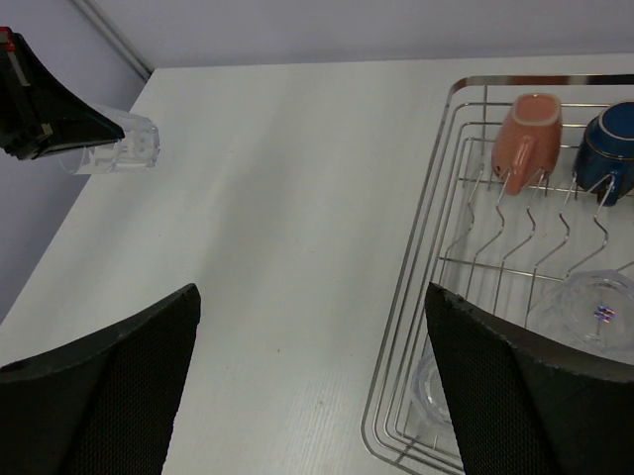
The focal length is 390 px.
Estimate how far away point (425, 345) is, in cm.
42.3
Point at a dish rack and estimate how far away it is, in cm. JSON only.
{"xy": [498, 247], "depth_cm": 44.7}
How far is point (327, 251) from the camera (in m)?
0.522
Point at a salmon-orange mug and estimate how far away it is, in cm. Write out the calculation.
Position in the image: (529, 138)
Opposite edges: (527, 94), (527, 183)
Span in pixels = 183 − 94 = 89 px
True span ≈ 9.0 cm
Distance from the camera = focal length × true span ÷ span in pixels = 390 × 9.0 ÷ 89 = 39.4 cm
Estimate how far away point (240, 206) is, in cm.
61.0
